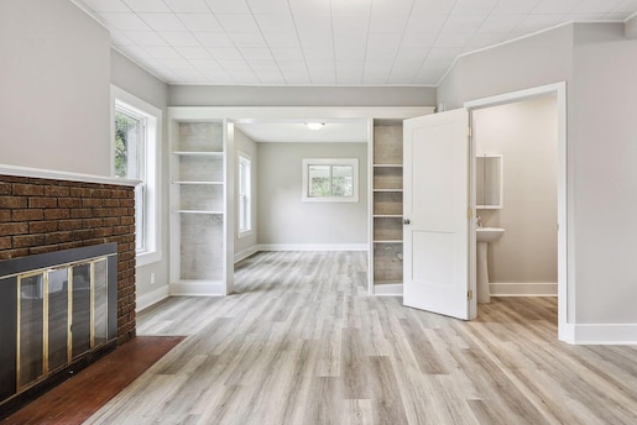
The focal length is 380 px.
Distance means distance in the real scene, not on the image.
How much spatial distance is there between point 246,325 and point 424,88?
3.59m

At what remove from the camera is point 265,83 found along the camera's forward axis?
4840mm

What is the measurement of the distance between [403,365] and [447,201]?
5.95ft

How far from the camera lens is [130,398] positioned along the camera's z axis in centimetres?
238

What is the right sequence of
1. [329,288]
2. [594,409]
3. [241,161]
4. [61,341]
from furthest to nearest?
1. [241,161]
2. [329,288]
3. [61,341]
4. [594,409]

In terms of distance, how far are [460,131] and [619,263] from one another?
1.78m

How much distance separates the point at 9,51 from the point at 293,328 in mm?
2919

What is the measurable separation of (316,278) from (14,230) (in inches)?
165

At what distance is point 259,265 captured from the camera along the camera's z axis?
732 centimetres

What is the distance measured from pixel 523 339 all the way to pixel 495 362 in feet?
2.18

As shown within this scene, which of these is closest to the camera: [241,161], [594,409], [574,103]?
[594,409]

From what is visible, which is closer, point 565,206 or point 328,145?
point 565,206

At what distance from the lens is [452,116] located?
12.5 feet

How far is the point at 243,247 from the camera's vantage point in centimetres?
814

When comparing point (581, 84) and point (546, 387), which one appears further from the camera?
point (581, 84)

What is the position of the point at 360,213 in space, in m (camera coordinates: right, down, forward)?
(1.03, 0.01, 9.10)

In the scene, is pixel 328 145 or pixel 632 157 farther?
pixel 328 145

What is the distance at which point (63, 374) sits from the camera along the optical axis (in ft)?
8.48

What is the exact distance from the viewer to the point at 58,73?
2.84 metres

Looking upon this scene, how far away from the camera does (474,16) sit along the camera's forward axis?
9.70ft

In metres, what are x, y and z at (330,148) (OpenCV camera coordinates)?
(0.32, -1.55, 9.13)

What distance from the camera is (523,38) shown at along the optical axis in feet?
10.8

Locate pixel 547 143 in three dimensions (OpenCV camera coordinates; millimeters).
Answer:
(2894, -868, 4587)
